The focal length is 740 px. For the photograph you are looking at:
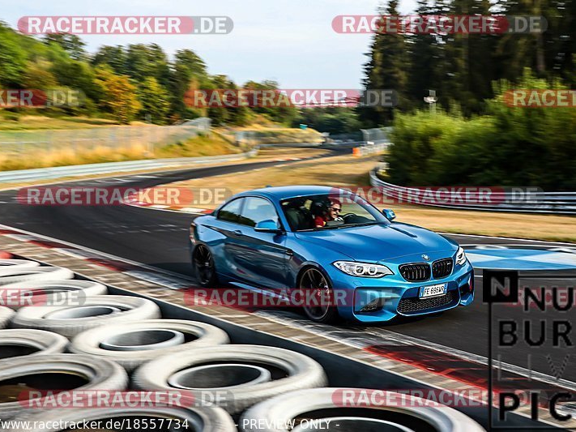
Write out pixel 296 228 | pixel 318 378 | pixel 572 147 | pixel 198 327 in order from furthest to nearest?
pixel 572 147, pixel 296 228, pixel 198 327, pixel 318 378

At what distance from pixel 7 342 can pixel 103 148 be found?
5086 centimetres

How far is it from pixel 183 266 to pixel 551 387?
25.5ft

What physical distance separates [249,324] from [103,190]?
1112 inches

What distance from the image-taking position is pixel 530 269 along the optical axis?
11.5 metres

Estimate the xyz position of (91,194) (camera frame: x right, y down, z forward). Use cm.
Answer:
(-819, -91, 3074)

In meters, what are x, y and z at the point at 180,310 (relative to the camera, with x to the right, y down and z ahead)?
(-1.12, 0.98, 7.67)

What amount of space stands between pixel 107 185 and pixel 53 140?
14.9m

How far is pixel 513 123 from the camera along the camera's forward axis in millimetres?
28811

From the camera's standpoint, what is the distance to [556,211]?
24.8 m

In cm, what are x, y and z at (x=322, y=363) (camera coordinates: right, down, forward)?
(27, 115, 575)

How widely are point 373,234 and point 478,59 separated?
7371 centimetres

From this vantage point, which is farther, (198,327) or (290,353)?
(198,327)

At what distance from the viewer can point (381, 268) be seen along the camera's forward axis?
7576 millimetres

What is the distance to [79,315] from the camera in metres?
7.76

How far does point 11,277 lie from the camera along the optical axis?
30.1 feet

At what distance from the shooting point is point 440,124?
110 ft

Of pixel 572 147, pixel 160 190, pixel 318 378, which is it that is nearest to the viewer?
pixel 318 378

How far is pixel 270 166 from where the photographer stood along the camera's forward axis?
5625cm

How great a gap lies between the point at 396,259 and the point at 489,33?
73.1m

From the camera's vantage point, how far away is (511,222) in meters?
21.6

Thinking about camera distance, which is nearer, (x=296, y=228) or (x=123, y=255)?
(x=296, y=228)

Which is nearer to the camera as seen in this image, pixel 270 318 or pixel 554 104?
pixel 270 318
